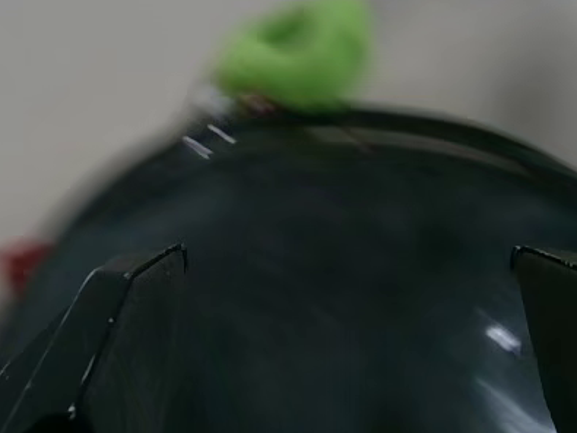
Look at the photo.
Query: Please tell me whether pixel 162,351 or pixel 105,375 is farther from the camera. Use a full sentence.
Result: Ranking pixel 162,351 and pixel 105,375 by depth, the farther comes out as pixel 162,351.
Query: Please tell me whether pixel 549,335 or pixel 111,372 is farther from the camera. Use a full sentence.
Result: Ranking pixel 549,335 and pixel 111,372 by depth, the farther comes out as pixel 549,335.
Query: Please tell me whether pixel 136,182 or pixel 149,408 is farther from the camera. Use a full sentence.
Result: Ranking pixel 136,182 and pixel 149,408 by depth, the farther comes out as pixel 136,182.
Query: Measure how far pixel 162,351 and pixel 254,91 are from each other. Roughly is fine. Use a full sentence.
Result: The real-world distance between pixel 162,351 and pixel 254,91 is approximately 134 millimetres.
